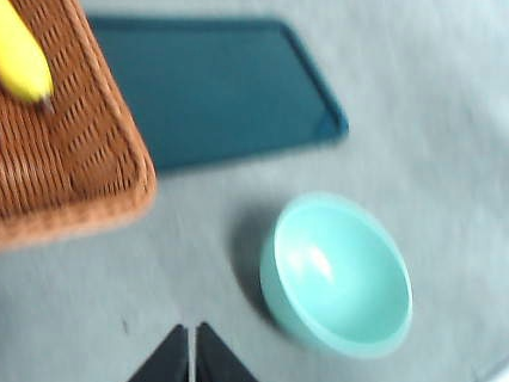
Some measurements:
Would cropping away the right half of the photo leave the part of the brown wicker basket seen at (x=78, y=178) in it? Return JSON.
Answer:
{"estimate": "yes"}
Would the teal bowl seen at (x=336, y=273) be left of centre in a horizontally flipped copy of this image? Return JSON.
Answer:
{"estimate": "yes"}
